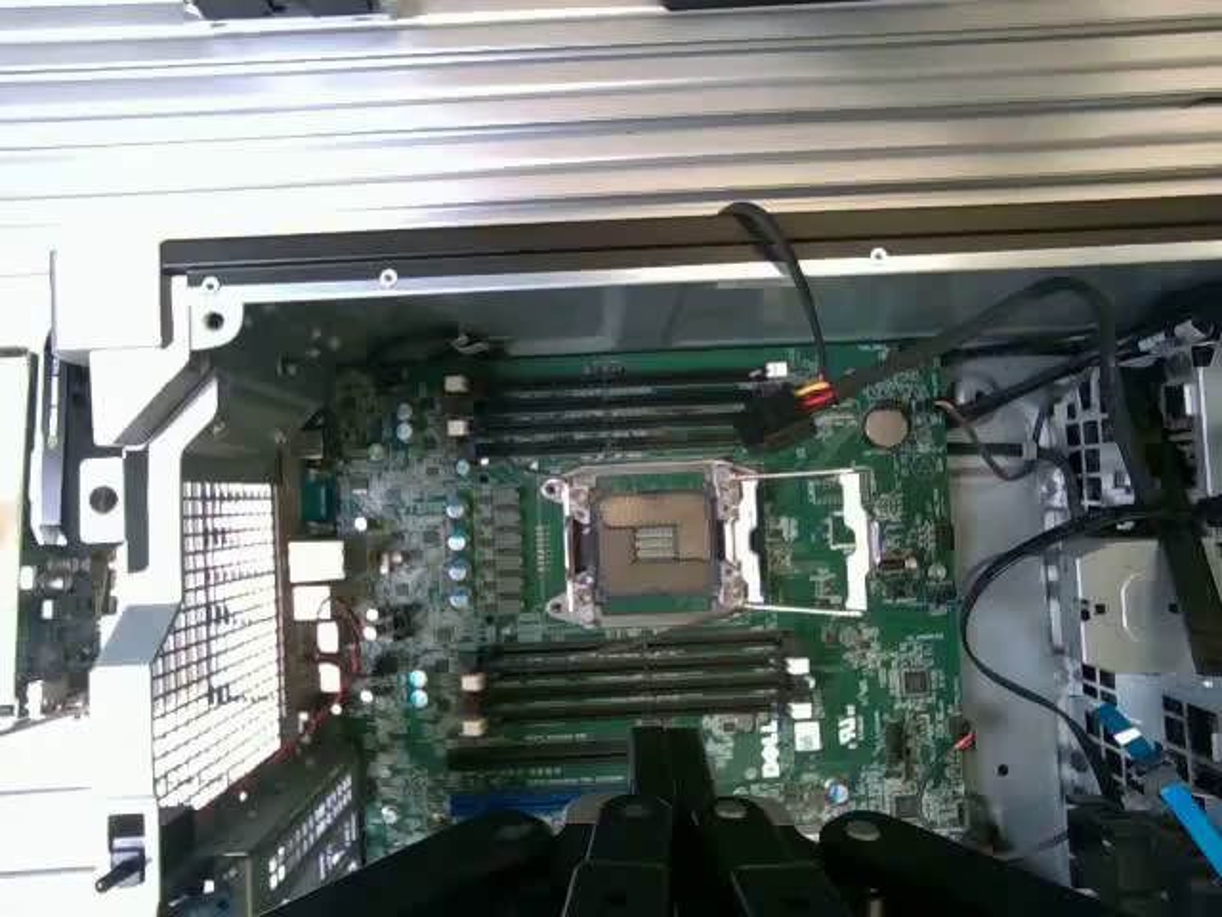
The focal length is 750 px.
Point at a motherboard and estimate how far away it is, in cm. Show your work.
Location: (592, 568)
Edges: (351, 610), (951, 582)
Span in pixels = √((951 - 351)² + (610 - 582)²) = 601 px
True span ≈ 28.6 cm
Depth = focal length × true span / span in pixels = 750 × 28.6 / 601 = 35.7 cm
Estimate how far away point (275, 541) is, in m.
0.321
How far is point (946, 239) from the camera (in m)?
0.210
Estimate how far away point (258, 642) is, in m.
0.302
